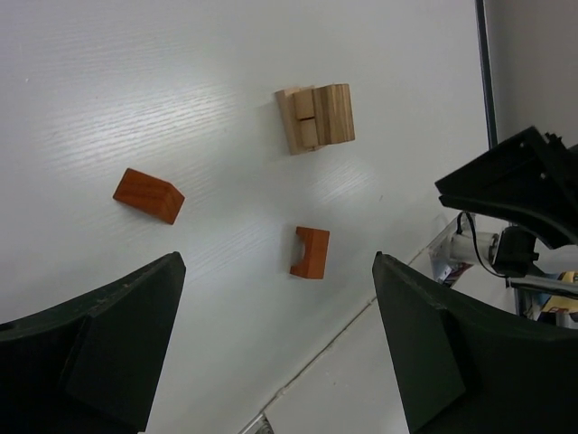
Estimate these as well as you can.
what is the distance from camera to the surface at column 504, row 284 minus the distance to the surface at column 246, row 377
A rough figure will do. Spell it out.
Fifty-five centimetres.

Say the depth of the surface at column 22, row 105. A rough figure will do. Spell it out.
Twenty-five centimetres.

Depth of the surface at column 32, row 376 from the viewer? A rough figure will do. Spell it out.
Six centimetres.

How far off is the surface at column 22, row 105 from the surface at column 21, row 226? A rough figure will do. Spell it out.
Nine centimetres.

